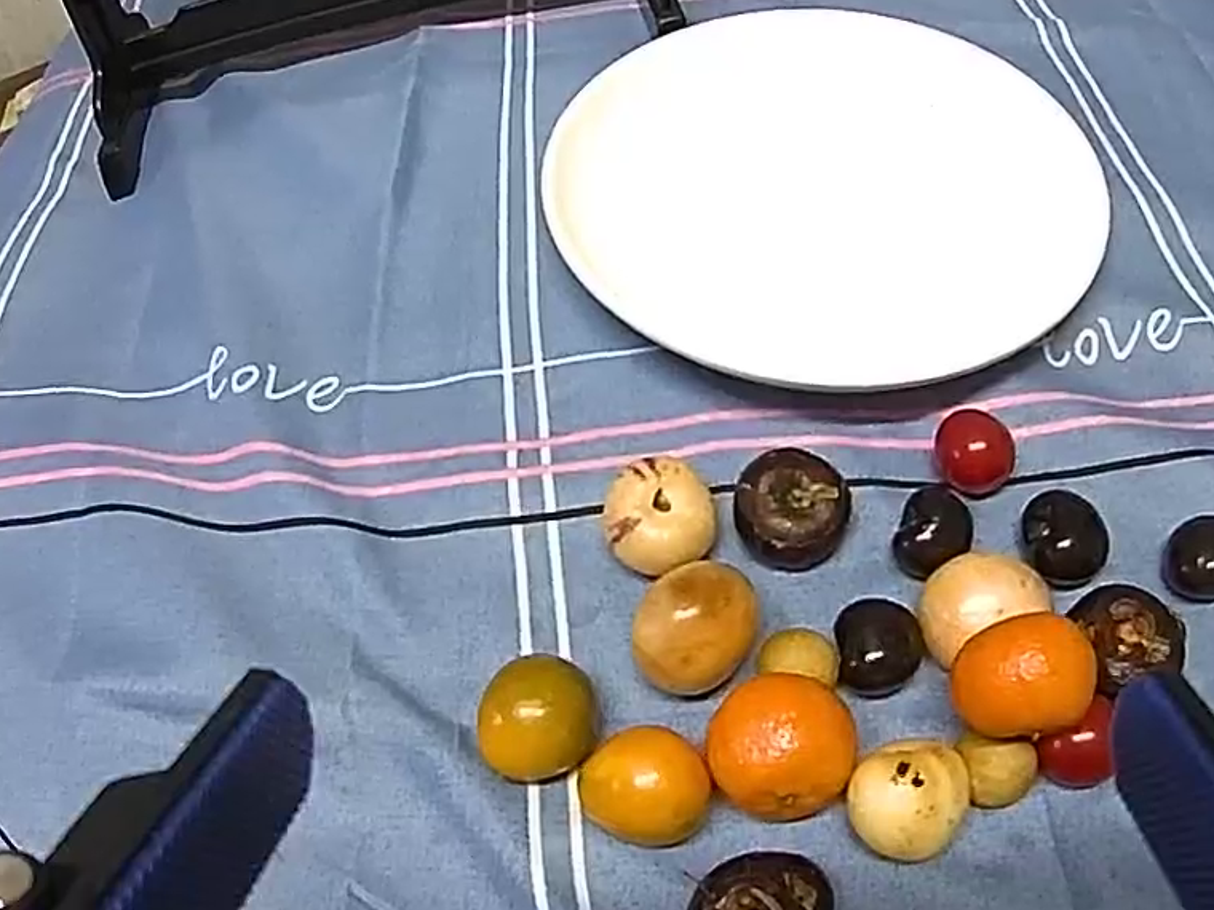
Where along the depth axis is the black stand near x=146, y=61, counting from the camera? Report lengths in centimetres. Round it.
52 cm

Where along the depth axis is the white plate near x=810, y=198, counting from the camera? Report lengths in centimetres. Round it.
46 cm

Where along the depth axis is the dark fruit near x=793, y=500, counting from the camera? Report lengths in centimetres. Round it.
34 cm

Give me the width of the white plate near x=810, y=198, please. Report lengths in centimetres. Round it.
26 cm

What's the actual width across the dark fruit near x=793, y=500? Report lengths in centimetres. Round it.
4 cm

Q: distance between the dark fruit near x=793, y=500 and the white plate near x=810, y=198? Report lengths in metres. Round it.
0.17 m

